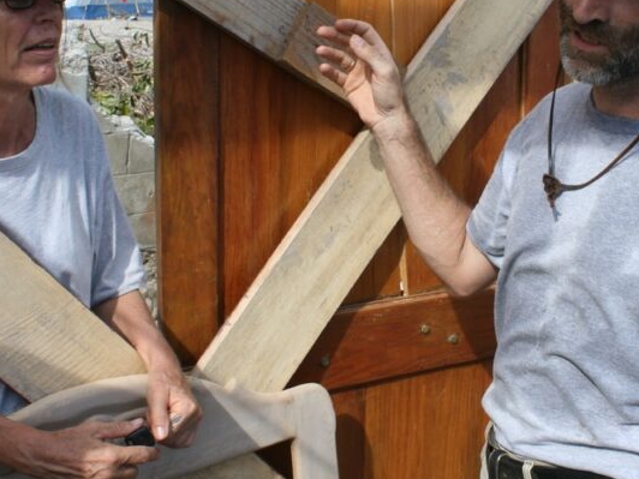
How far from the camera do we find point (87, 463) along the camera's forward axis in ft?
5.06

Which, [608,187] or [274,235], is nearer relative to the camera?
[608,187]

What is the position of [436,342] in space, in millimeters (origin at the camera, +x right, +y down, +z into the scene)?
(293, 258, 2283)

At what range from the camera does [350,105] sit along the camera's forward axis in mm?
1960

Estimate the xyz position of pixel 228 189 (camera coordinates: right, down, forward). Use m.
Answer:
(-0.19, -0.11, 1.96)

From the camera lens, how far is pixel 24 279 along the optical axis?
5.19 ft

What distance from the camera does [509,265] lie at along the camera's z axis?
1.82 meters

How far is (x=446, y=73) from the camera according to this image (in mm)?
2068

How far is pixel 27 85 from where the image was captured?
5.20 feet

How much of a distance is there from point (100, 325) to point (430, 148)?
0.83 m

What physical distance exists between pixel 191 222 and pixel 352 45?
1.62ft

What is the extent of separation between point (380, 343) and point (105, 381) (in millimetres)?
736

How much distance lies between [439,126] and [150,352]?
0.82 m

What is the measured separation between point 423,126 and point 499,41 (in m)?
0.30

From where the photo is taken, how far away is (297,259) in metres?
1.95

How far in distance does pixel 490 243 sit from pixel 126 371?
0.78m

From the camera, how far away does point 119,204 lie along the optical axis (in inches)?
72.5

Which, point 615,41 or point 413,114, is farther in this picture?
point 413,114

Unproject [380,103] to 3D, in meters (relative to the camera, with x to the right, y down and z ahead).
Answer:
(0.13, -0.28, 1.90)

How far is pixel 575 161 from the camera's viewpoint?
174cm

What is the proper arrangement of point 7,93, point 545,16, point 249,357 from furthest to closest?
point 545,16
point 249,357
point 7,93

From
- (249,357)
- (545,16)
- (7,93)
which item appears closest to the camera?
(7,93)

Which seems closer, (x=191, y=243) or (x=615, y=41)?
(x=615, y=41)
